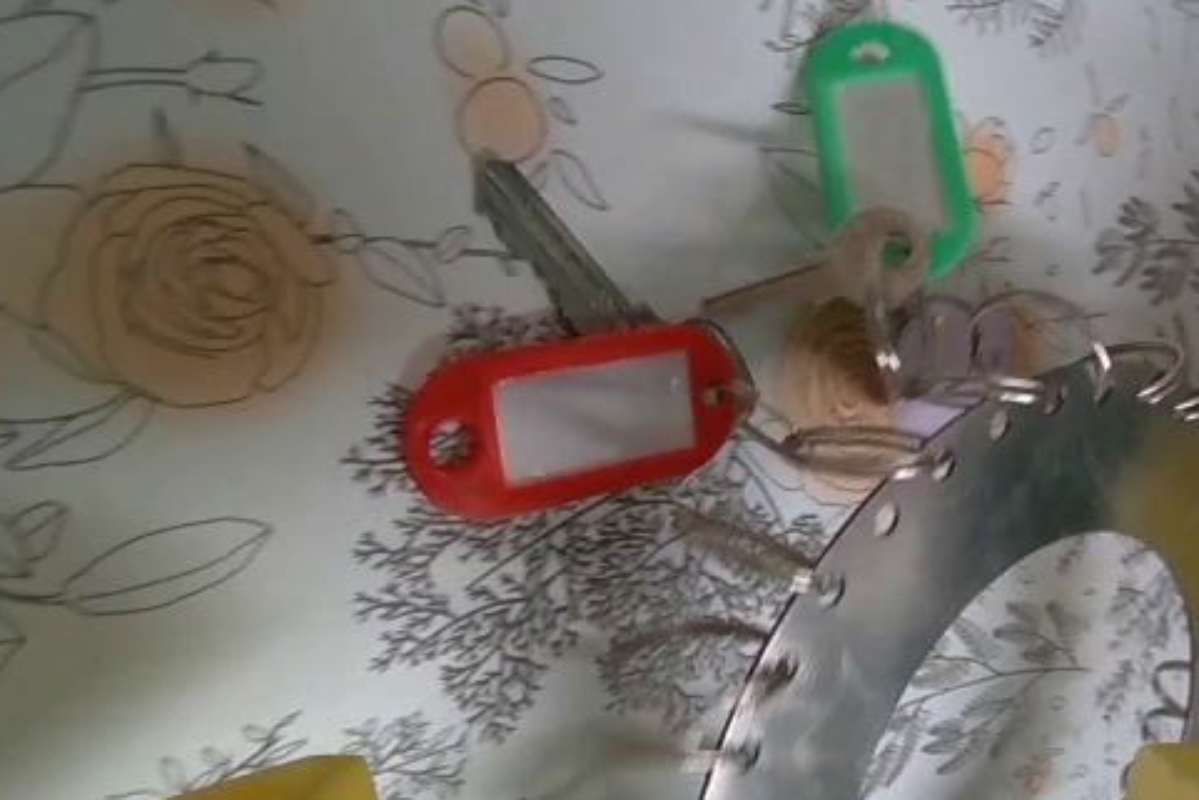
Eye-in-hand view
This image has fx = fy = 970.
> If this image were projected onto a thin screen and watched from in front of the screen, would the green tag @ (888, 150) appear to the left or right of the red-tagged key @ (522, 429)?
Right
> If a sheet slid horizontally across the camera's lens and covered the green tag @ (888, 150) before the red-tagged key @ (522, 429), which side did it come in from, right or left?
Right
